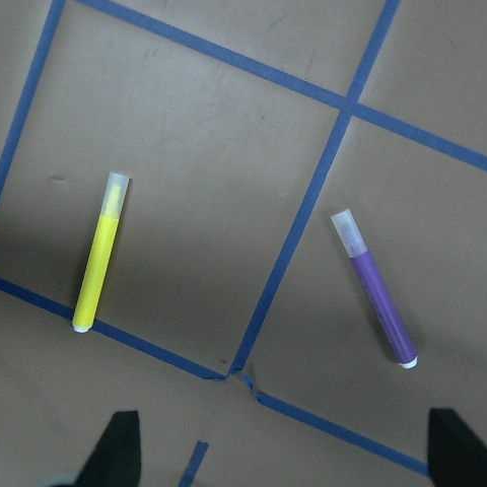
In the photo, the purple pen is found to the right of the gripper.
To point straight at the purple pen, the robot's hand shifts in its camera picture up.
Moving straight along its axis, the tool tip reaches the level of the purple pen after 20.4 cm.
